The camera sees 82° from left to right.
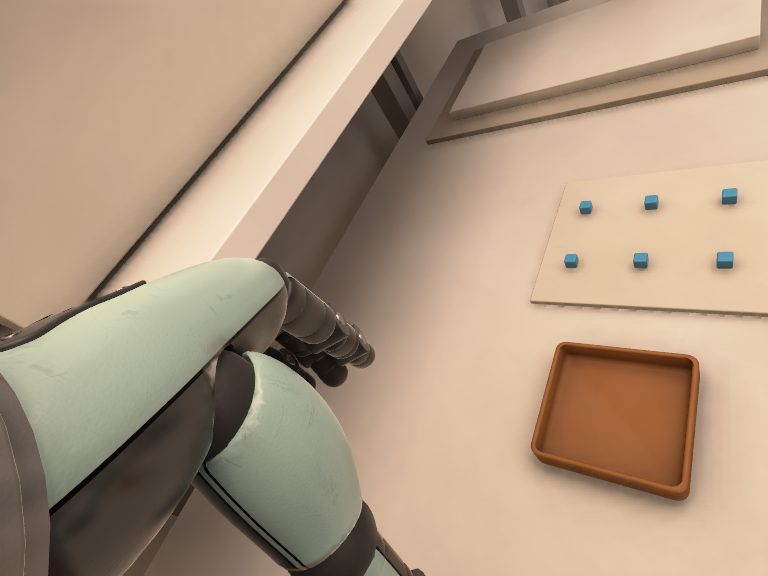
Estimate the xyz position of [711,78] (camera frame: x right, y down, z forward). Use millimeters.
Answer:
(476, -304, 645)

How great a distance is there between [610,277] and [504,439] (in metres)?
0.23

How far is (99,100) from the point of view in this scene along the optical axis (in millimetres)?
382

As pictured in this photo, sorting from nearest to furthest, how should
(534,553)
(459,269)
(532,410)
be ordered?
(534,553) → (532,410) → (459,269)

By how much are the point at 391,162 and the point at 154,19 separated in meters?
0.63

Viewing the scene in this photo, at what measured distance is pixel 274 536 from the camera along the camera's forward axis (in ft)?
0.29

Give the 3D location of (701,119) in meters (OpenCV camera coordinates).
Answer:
(0.445, -0.236, 0.623)

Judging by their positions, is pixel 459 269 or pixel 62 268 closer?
pixel 62 268

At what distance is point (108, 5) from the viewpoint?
385 millimetres

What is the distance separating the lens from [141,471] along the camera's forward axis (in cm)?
6.1

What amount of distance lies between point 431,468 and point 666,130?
0.58 meters

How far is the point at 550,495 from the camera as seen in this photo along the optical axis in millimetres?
430

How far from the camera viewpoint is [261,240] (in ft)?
1.15

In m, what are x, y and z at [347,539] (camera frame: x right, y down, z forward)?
(-0.008, 0.056, 0.098)

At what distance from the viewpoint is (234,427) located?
0.271ft

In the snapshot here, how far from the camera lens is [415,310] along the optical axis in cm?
67.6

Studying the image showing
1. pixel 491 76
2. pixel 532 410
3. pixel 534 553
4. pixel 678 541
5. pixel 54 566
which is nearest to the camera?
pixel 54 566

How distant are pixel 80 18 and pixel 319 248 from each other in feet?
2.76

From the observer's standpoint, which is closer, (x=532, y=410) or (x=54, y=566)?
(x=54, y=566)

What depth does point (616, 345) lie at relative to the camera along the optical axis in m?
0.49

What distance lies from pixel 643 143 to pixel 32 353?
0.76 m

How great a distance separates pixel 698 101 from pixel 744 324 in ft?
1.27

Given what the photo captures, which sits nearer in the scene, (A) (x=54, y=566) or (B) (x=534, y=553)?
(A) (x=54, y=566)
